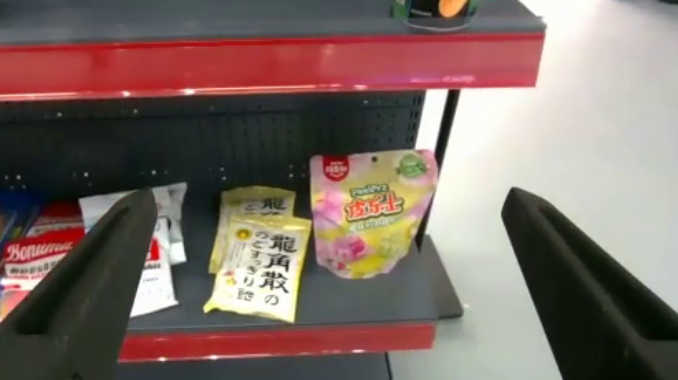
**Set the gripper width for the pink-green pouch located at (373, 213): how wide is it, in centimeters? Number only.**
16.3

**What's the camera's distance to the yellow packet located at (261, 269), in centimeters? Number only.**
67.0

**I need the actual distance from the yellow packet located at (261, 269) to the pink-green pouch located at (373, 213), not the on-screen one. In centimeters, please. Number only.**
18.5

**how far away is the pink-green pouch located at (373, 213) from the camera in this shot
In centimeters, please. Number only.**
61.6

